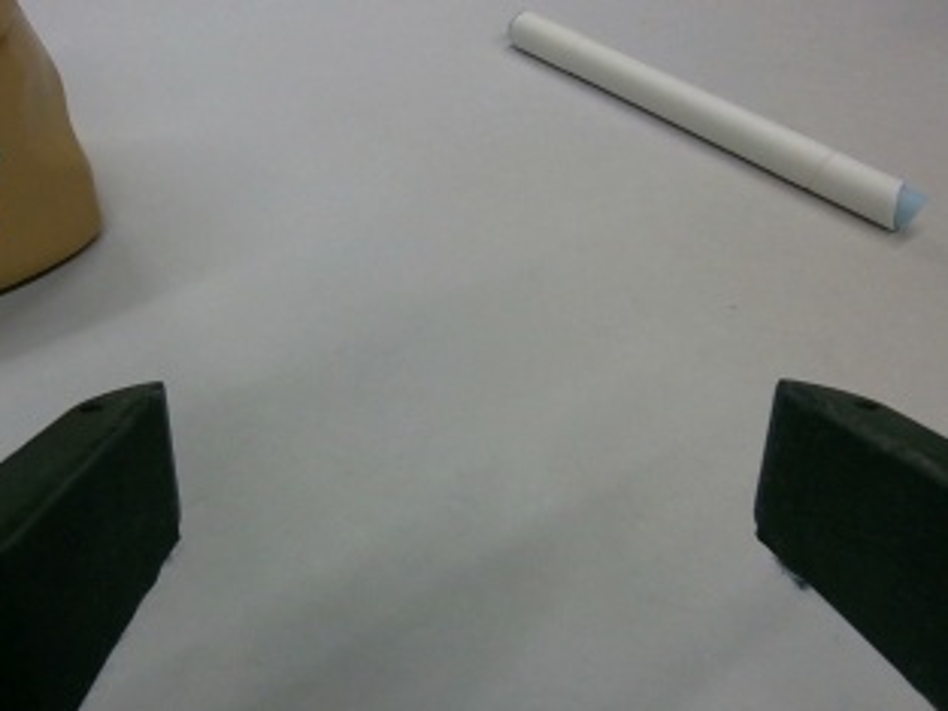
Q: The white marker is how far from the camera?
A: approximately 18.9 cm
